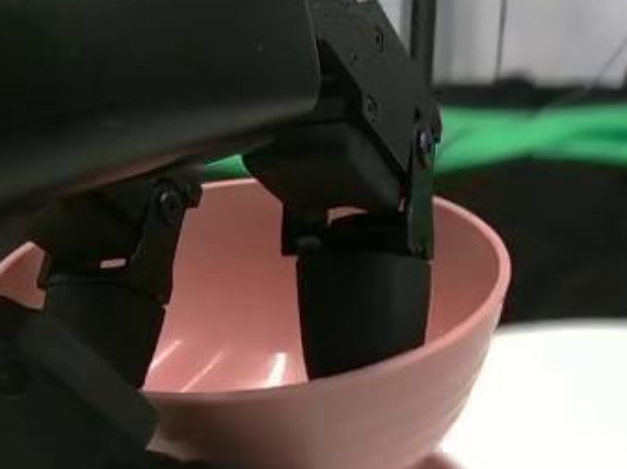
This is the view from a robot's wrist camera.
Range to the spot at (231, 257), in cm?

22.0 centimeters

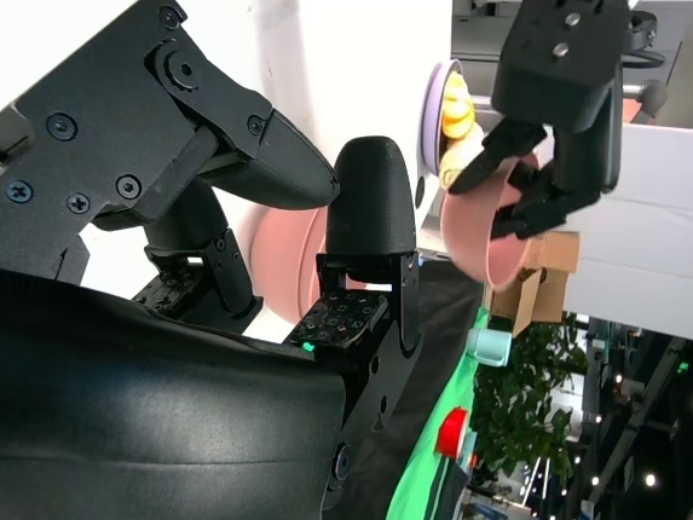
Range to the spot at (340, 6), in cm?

42.0 centimeters

